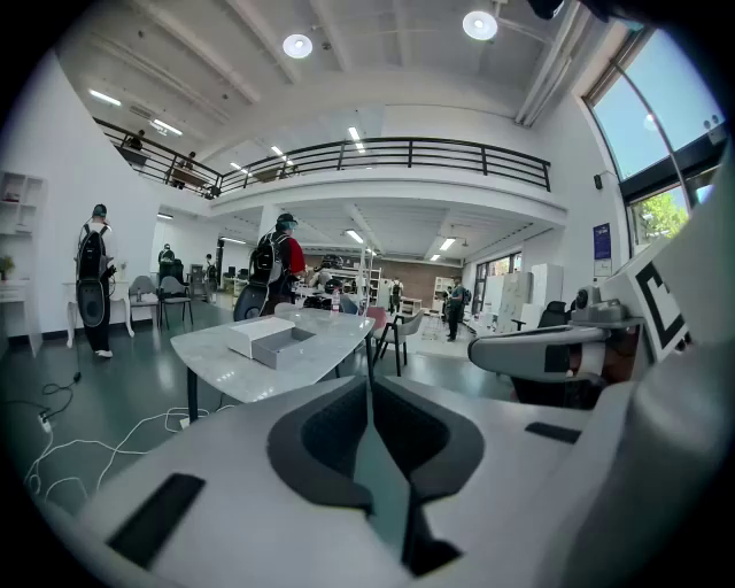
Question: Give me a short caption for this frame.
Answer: Fisheye view of a busy two-level workspace

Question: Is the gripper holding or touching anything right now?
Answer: No, nothing

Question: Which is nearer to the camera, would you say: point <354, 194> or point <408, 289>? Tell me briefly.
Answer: Point <354, 194> sits closer.

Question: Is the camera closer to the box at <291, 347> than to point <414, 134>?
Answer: yes

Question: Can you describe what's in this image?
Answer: A fisheye view past black-padded gripper fingers shows a large white room with a railed upper level, a table with an open box on it, chairs, loose cables on the floor and several people, some wearing backpacks.

